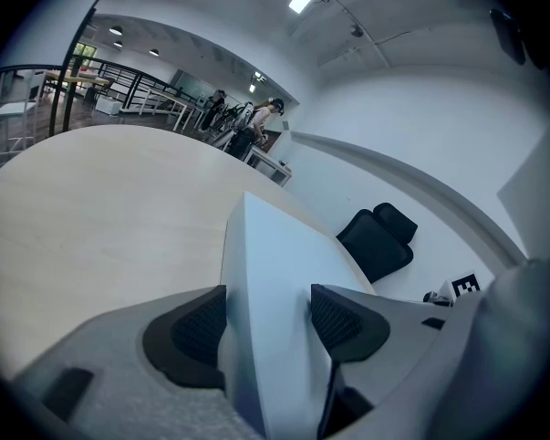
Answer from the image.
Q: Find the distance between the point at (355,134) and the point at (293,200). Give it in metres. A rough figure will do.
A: About 1.26 m.
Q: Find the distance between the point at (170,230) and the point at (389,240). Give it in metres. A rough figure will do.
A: About 1.13 m.
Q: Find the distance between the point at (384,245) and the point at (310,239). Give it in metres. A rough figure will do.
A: About 0.96 m.
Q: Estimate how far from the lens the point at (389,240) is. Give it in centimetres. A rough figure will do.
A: Estimated at 79 cm.
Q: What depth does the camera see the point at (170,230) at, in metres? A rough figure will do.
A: Maybe 0.14 m.
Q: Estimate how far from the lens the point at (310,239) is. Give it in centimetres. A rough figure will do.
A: Maybe 17 cm.
